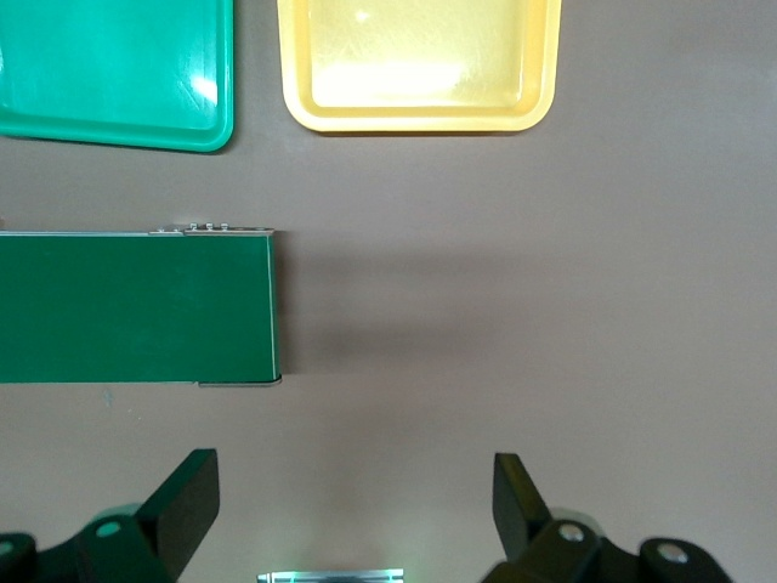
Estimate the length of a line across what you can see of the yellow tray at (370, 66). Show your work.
Real size ~ 26.5 cm
Edge pixels: (282, 66), (555, 66)
Apparent size = 555 - 282 = 273 px
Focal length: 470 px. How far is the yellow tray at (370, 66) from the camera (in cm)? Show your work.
Depth = focal length * real size / apparent size = 470 * 26.5 / 273 = 45.6 cm
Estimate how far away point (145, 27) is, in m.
0.451
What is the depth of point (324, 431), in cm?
57.4
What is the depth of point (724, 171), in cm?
51.1
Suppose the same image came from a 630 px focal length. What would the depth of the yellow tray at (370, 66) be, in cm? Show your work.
Depth = focal length * real size / apparent size = 630 * 26.5 / 273 = 61.2 cm
